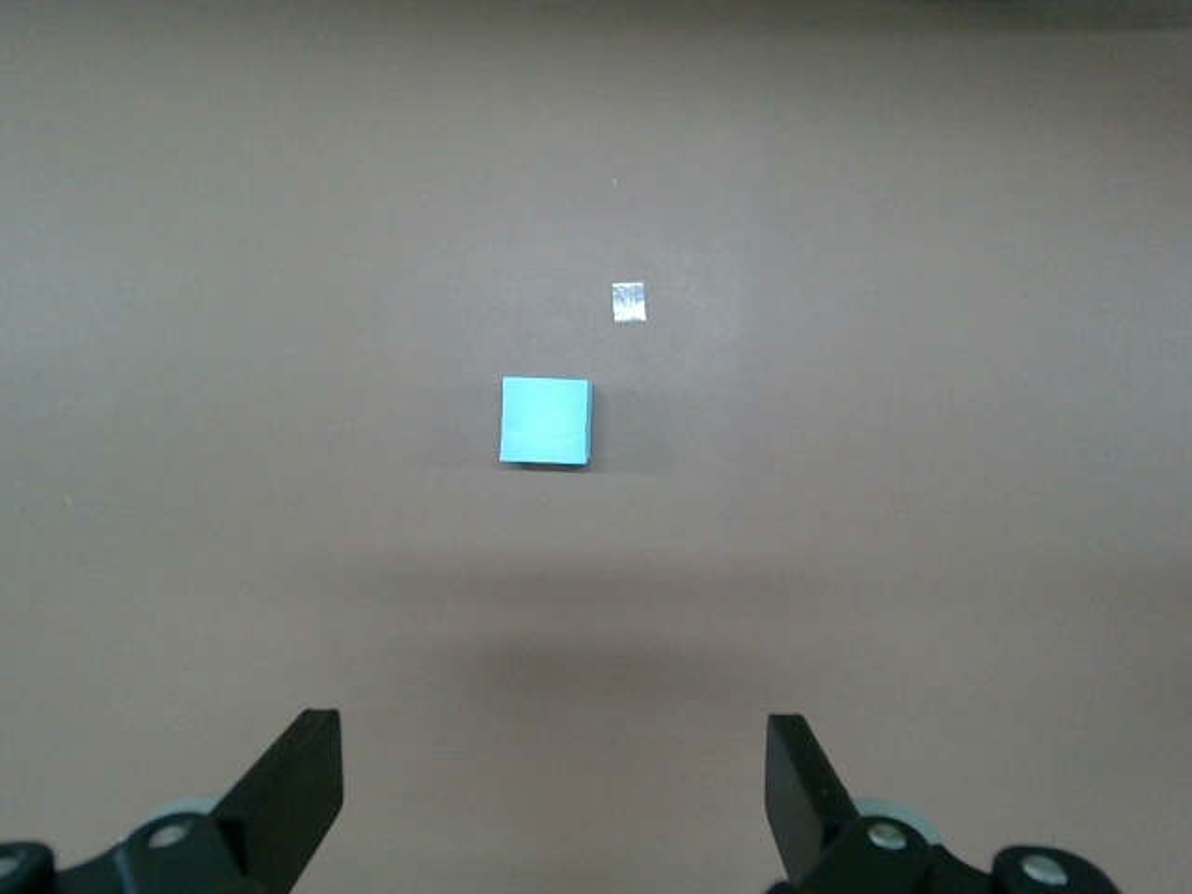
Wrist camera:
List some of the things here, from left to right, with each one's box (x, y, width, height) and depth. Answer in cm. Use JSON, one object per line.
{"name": "light blue cube", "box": [499, 376, 95, 90], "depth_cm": 51.6}
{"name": "small silver square", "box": [611, 283, 35, 39], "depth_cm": 56.7}

